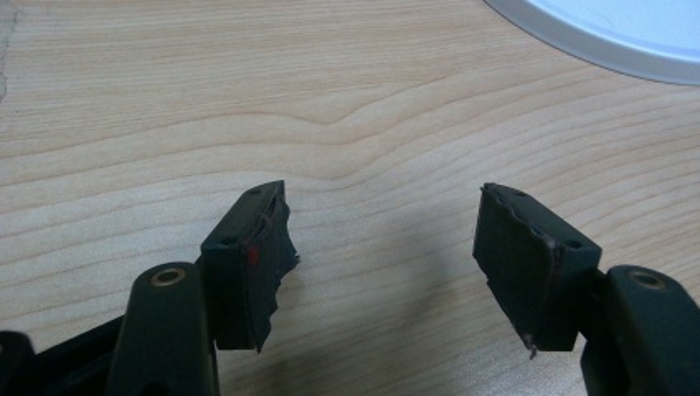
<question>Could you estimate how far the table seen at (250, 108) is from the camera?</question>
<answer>About 14.1 centimetres</answer>
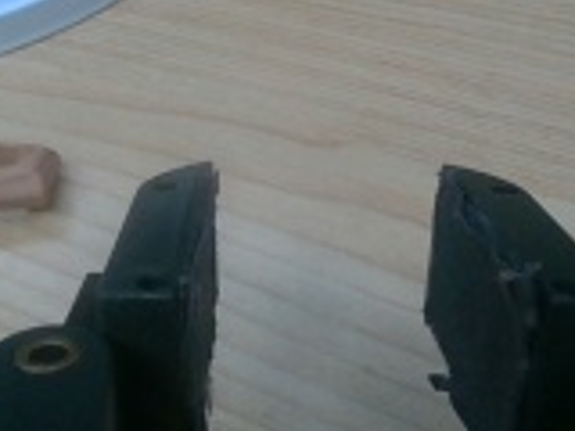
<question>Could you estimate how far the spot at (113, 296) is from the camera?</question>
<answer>About 7.5 centimetres</answer>
